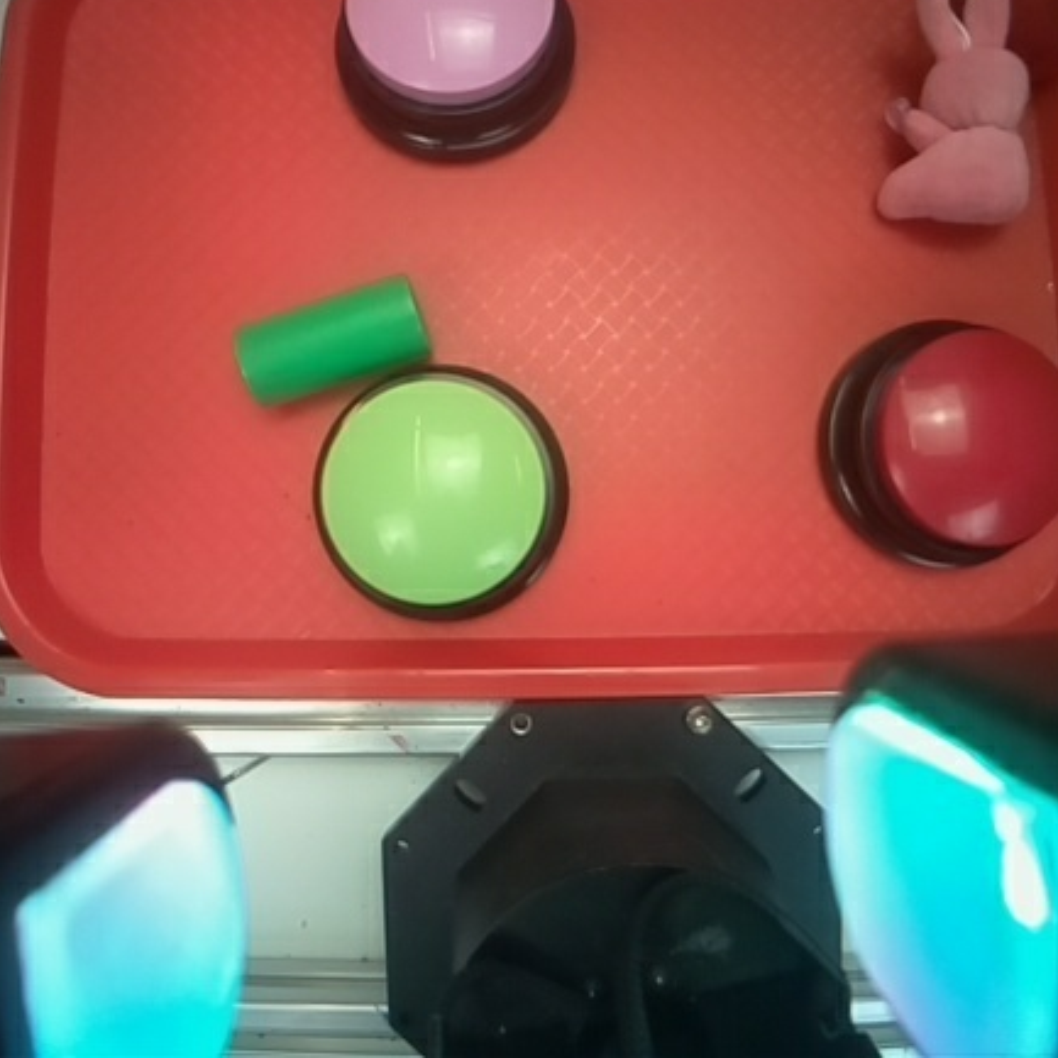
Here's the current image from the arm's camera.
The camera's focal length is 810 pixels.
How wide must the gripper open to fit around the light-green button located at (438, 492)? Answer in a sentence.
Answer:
To fit around the light-green button located at (438, 492), the fingers should spread 0.081 m.
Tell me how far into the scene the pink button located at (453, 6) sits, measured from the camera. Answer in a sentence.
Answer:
The distance from the camera to the pink button located at (453, 6) is 0.261 m.
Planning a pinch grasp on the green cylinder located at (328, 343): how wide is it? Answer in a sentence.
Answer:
A grasp on the green cylinder located at (328, 343) requires a jaw opening of about 0.027 m.
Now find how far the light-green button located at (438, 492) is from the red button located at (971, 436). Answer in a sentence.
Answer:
The estimated distance from the light-green button located at (438, 492) to the red button located at (971, 436) is 0.174 m.
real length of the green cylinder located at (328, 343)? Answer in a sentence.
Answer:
Physically, the green cylinder located at (328, 343) is about 0.062 m in length.
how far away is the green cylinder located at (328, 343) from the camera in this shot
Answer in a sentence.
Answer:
The distance from the camera to the green cylinder located at (328, 343) is 0.263 m.
